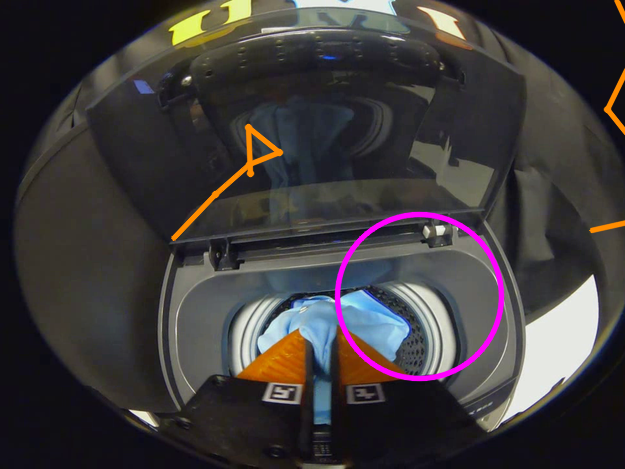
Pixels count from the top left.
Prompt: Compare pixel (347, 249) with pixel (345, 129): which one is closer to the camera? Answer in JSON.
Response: {"estimate": "pixel (345, 129)"}

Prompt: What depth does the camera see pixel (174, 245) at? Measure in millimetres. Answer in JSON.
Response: {"estimate_mm": 202}

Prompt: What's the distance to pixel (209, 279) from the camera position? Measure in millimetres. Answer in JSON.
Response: {"estimate_mm": 190}

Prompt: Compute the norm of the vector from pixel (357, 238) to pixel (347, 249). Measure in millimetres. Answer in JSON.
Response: {"estimate_mm": 15}

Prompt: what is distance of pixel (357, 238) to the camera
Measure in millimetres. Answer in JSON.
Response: {"estimate_mm": 199}

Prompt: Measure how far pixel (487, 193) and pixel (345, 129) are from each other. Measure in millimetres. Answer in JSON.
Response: {"estimate_mm": 173}

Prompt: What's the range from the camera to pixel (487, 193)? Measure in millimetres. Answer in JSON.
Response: {"estimate_mm": 167}

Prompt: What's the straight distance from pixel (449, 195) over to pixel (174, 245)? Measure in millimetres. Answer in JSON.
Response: {"estimate_mm": 290}

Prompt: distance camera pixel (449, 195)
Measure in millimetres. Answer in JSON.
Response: {"estimate_mm": 170}

